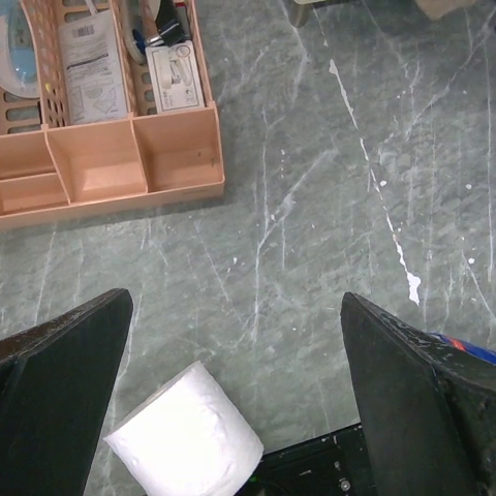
### Is the plain white roll less than 18 cm from the gripper's fingertips?
no

